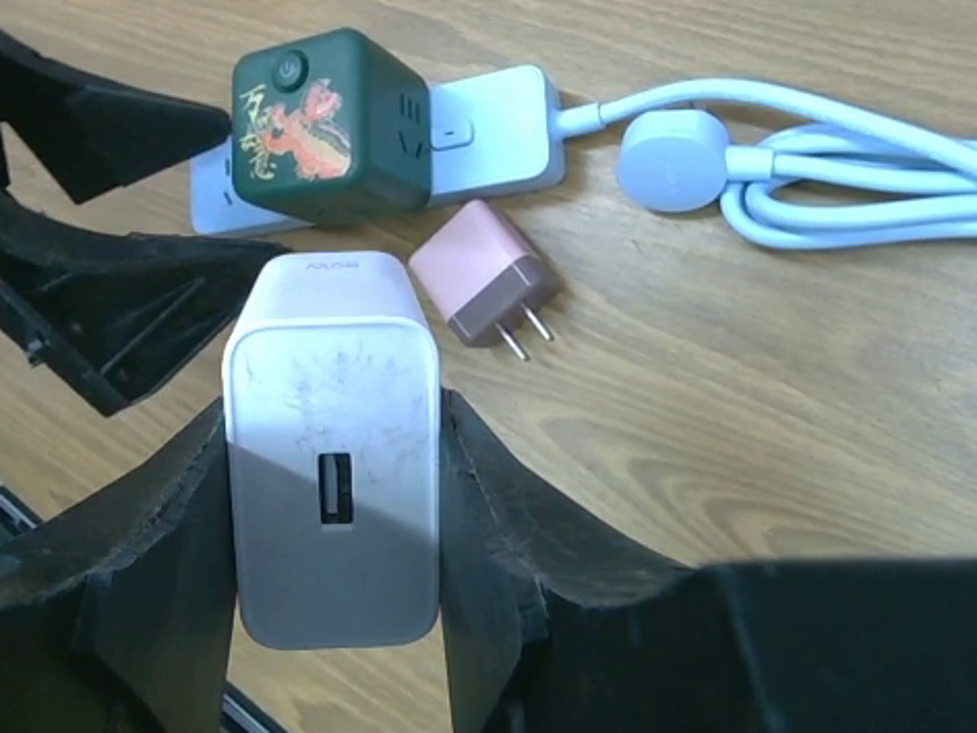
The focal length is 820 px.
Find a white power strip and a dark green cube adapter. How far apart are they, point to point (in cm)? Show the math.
White power strip: pixel (497, 145), depth ≈ 30.9 cm
Dark green cube adapter: pixel (332, 114), depth ≈ 27.8 cm
Gap across the image ≈ 6.1 cm
Depth gap = 30.9 - 27.8 = 3.1 cm
Total distance = √(gap across the image² + depth gap²) = √(6.1² + 3.1²) = 6.8 cm
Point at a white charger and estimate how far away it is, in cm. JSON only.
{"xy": [332, 357], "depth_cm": 11.8}
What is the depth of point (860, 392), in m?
0.269
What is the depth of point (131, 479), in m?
0.102
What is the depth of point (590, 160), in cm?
31.9
